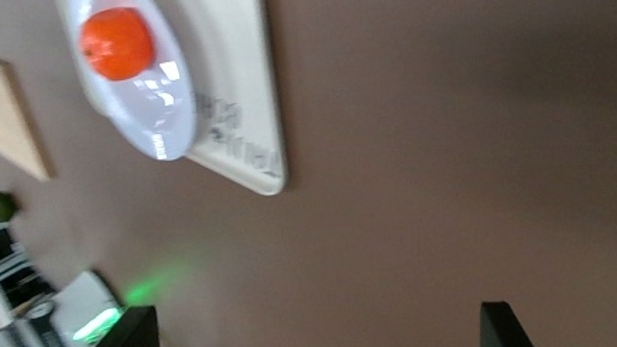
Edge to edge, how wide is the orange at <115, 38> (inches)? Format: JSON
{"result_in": 2.7}
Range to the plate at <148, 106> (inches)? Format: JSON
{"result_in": 25.5}
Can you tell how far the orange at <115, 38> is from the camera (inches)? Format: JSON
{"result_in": 21.2}
